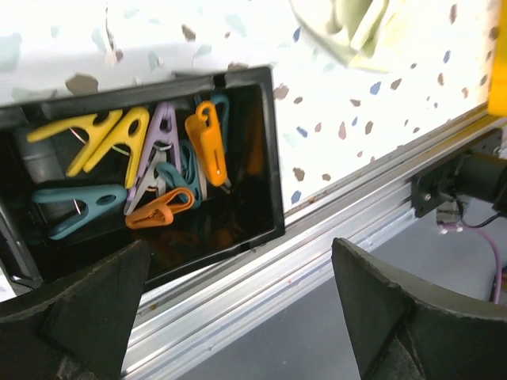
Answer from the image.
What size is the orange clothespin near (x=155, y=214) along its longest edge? 5 cm
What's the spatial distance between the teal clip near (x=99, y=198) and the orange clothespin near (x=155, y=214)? 4 cm
